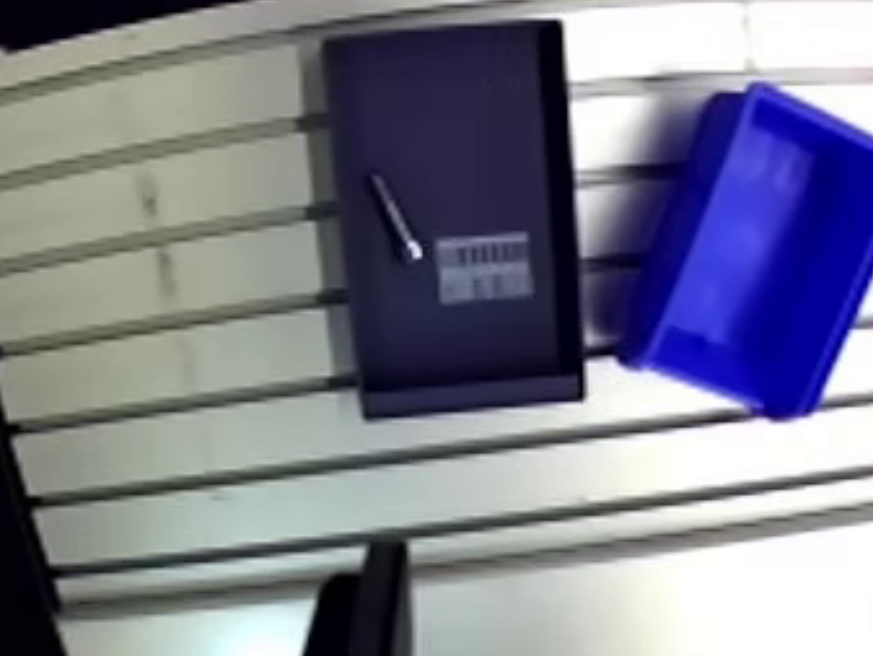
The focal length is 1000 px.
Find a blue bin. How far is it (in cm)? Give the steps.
Position in the image: (783, 206)
Endpoints: (666, 212), (863, 292)
Span in pixels = √((863 − 666)² + (292 − 212)²) = 213 px
Real span ≈ 11.4 cm
Distance = focal length × real span ÷ span in pixels = 1000 × 11.4 ÷ 213 = 53.5 cm
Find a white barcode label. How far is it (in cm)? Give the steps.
Position in the image: (483, 260)
Endpoints: (439, 272), (530, 264)
Span in pixels = √((530 − 439)² + (272 − 264)²) = 91 px
Real span ≈ 5.0 cm
Distance = focal length × real span ÷ span in pixels = 1000 × 5.0 ÷ 91 = 54.9 cm
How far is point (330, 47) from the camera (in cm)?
48.2
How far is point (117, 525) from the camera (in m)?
0.595
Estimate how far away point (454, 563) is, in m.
0.616
